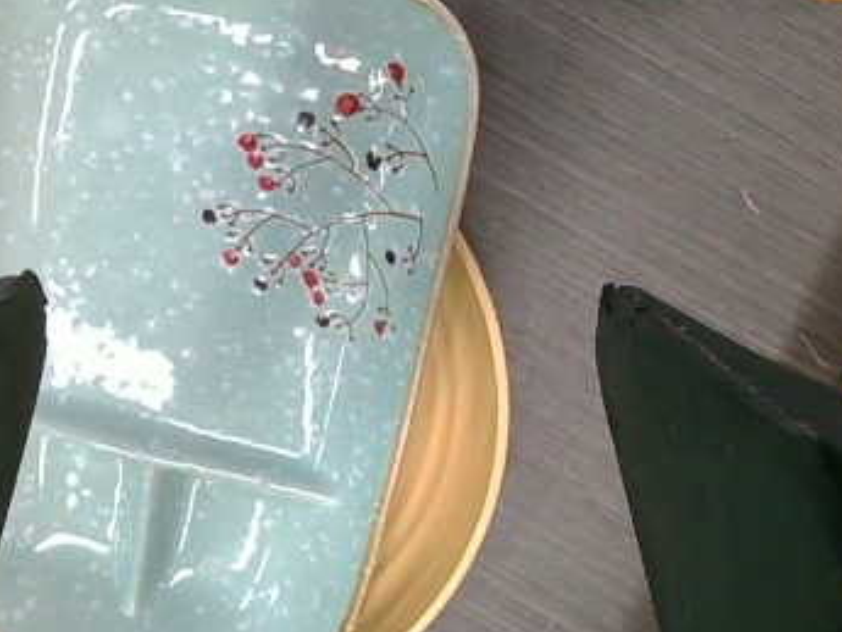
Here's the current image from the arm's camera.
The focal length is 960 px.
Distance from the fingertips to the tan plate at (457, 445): 140 millimetres.
